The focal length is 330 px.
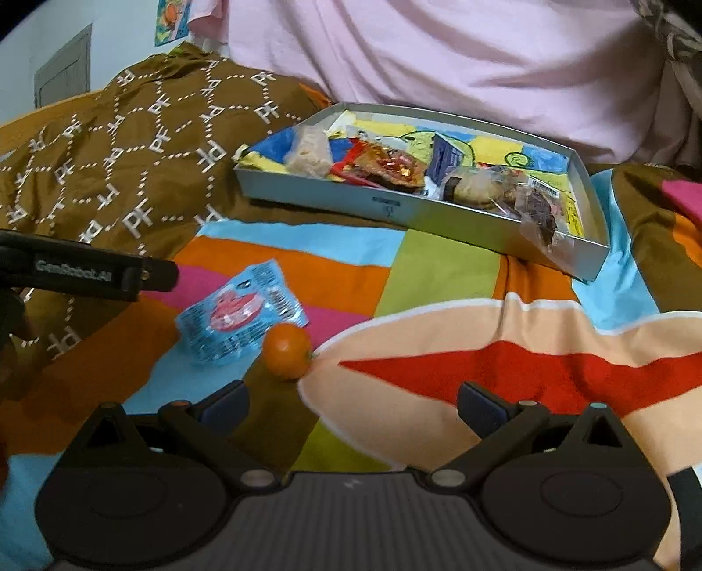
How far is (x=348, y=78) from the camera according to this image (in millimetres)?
421

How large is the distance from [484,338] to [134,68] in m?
0.615

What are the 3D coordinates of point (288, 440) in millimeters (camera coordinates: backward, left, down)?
(-162, 35, 73)

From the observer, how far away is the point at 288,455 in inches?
6.10

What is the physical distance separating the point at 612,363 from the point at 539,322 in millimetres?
63

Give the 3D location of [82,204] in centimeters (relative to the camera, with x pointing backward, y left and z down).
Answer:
(-25.9, 30.9, -11.5)

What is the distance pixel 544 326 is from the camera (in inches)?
7.88

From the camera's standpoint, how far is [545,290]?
0.695 feet

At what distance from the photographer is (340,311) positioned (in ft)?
0.768

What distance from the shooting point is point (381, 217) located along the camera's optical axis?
26.3 centimetres

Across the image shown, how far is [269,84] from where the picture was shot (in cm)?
34.3

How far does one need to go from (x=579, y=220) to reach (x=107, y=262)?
1.199 ft

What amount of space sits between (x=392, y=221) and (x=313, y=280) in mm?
83

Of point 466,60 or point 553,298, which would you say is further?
point 466,60

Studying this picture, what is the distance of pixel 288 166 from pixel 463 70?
0.319 metres

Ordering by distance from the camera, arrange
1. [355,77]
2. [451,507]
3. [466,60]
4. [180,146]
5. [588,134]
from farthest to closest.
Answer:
[355,77] → [466,60] → [588,134] → [180,146] → [451,507]

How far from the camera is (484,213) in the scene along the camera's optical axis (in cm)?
21.5

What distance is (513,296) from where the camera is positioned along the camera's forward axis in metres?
0.212

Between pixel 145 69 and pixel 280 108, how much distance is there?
0.915 ft

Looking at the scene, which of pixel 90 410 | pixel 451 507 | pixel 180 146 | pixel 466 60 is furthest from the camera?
pixel 466 60

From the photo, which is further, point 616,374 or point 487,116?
point 487,116

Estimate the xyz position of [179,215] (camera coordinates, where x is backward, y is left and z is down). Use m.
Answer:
(-0.291, 0.180, -0.092)
